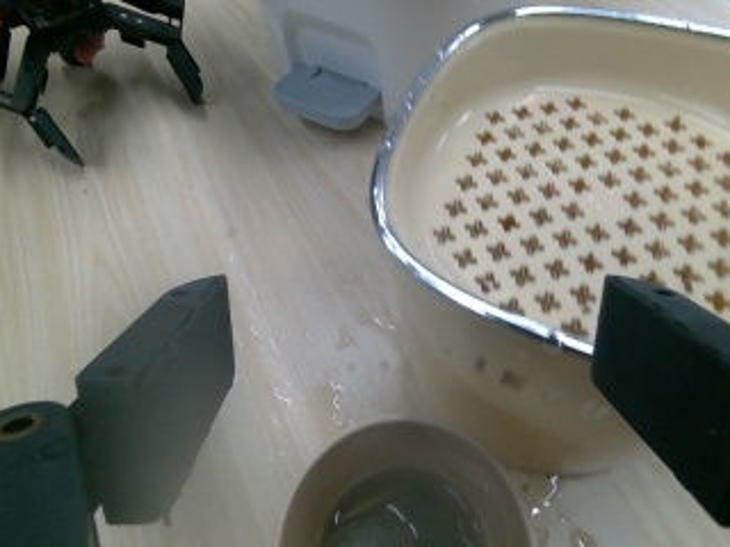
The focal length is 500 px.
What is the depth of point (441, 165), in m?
0.184
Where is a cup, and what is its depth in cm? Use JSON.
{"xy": [398, 502], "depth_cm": 18.4}
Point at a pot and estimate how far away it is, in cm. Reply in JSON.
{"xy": [617, 194], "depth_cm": 17.1}
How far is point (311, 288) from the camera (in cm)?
27.9
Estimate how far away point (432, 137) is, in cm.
18.5
